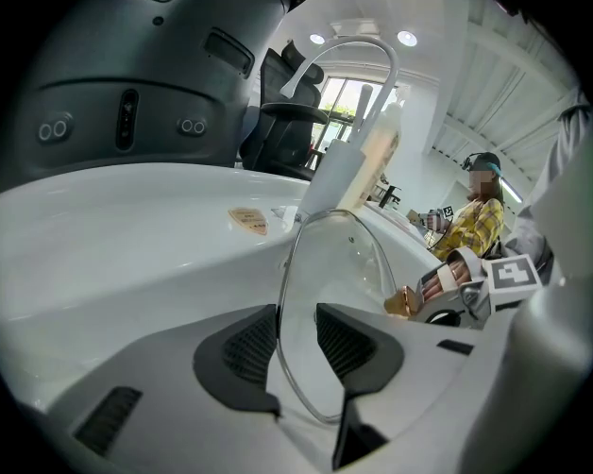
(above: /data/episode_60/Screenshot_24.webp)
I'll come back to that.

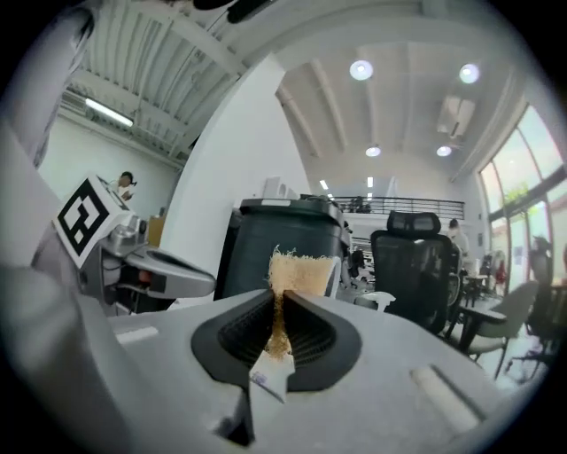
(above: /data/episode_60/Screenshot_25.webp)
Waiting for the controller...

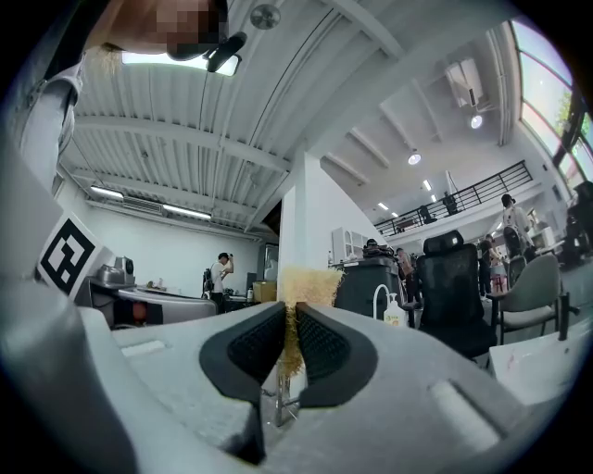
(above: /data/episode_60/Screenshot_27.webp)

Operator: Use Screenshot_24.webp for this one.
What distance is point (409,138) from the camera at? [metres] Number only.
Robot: 2.58
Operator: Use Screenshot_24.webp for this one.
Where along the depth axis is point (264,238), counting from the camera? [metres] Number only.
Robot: 0.13
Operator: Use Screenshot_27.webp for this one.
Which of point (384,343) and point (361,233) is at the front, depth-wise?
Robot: point (384,343)
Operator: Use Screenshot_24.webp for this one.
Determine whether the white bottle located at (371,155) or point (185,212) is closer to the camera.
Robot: point (185,212)
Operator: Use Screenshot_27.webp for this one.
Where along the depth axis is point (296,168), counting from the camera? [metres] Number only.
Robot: 1.62
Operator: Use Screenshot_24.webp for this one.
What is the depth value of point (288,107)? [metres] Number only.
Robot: 0.32
